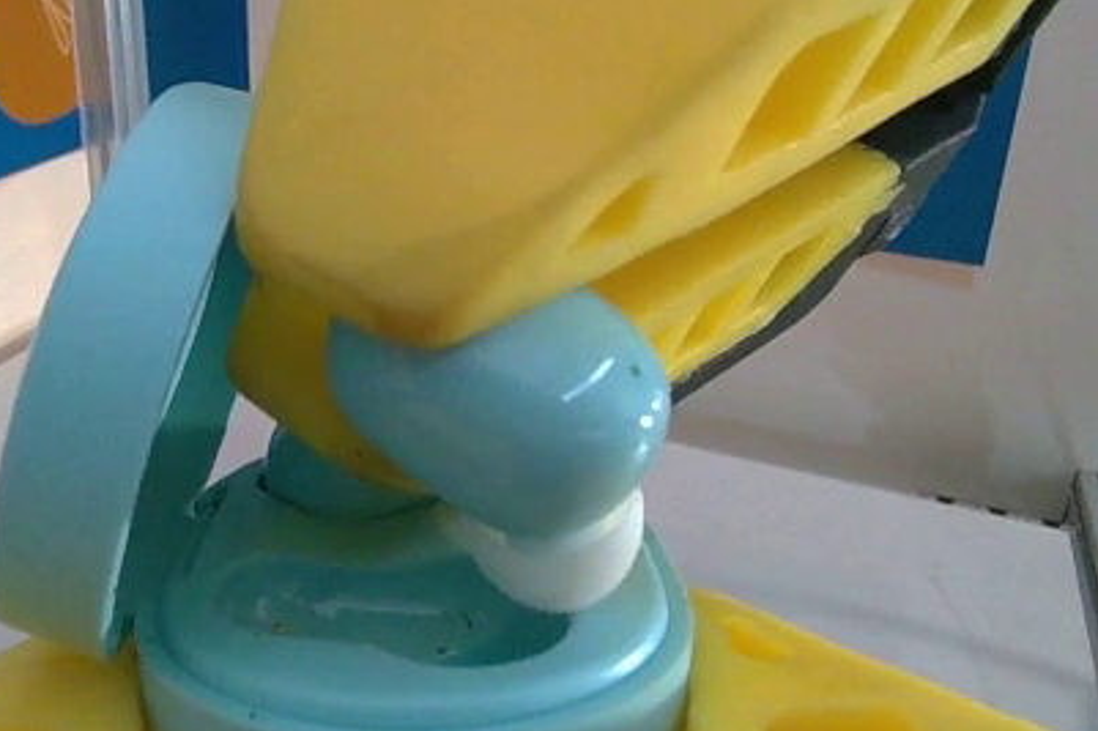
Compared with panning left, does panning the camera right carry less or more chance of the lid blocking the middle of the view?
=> less
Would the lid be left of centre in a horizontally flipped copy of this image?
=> no
